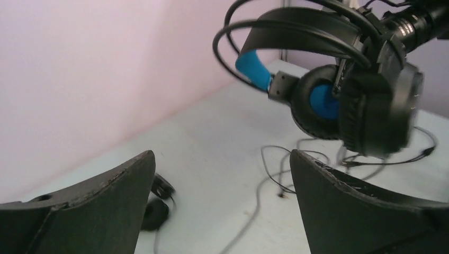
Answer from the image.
Prompt: How far does the blue-banded black headset seen at 351,100 sit to either side of the jaws?
Response: Right by 0.115 m.

Prompt: What's the distance from my viewpoint to the blue-banded black headset seen at 351,100?
Response: Around 0.202 m.

Prompt: Operator question: is the ear cup seen at 314,105 on the right of the gripper?
Response: Yes.

